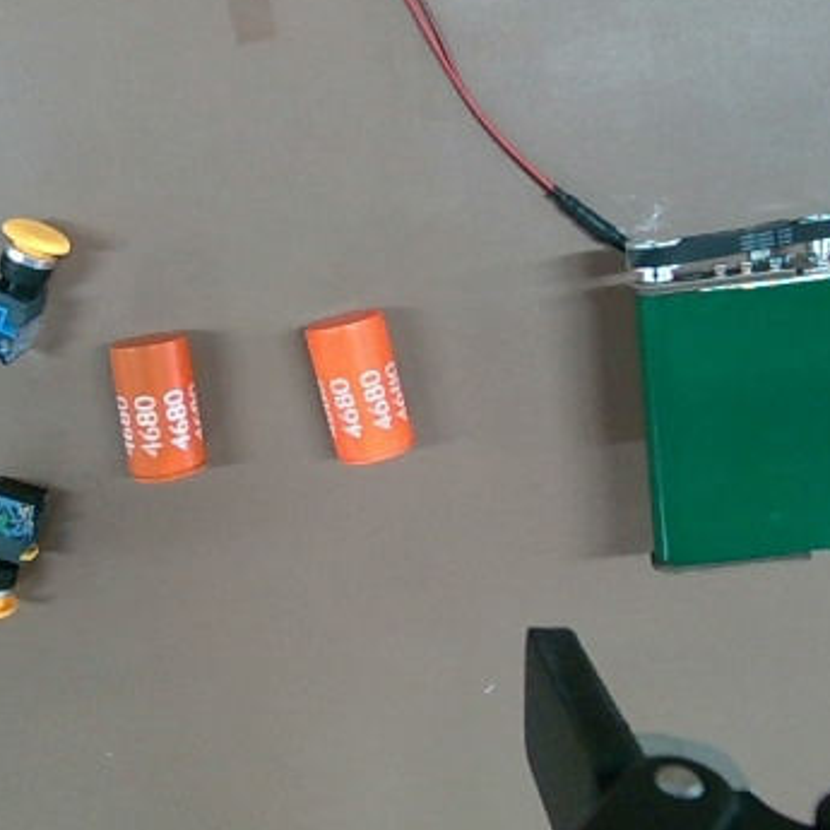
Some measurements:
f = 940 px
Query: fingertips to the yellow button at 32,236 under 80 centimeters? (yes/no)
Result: Yes
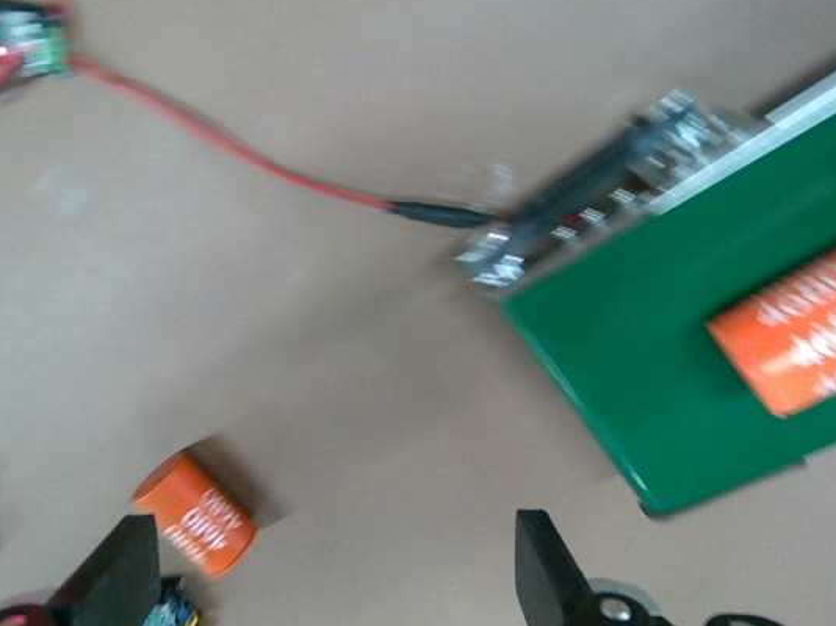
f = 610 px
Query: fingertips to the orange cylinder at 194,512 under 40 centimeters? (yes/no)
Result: Yes
